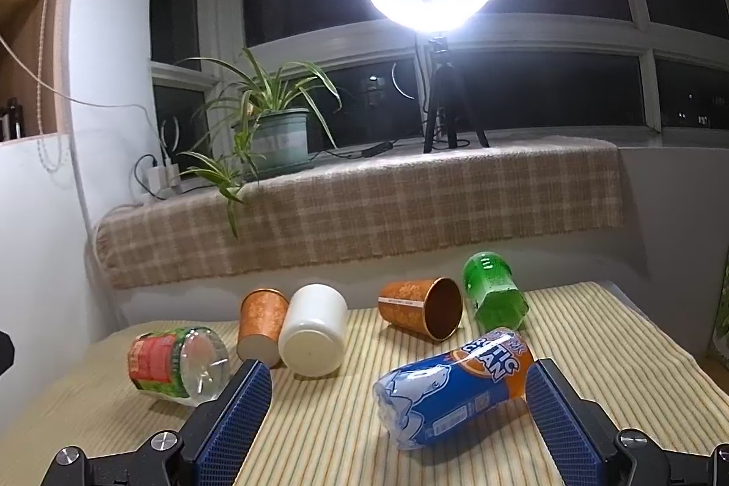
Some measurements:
**Question:** Which vertical edge of the frame is the closest one to the green bottle located at (495, 291), left or right?
**Answer:** right

**Question:** If this photo were flipped vertically, top to bottom, would the white cup be on the left or right side of the green bottle located at (495, 291)?
**Answer:** left

**Question:** Moving from the white cup to the blue bottle located at (455, 397), does the horizontal pixel coordinate increase?
**Answer:** yes

**Question:** If you ran a tape measure from the lens to each object, which of the green bottle located at (495, 291) or the blue bottle located at (455, 397) would give the larger reading?
**Answer:** the green bottle

**Question:** Would it be accurate to say the green bottle located at (495, 291) is farther from the camera than the blue bottle located at (455, 397)?
**Answer:** yes

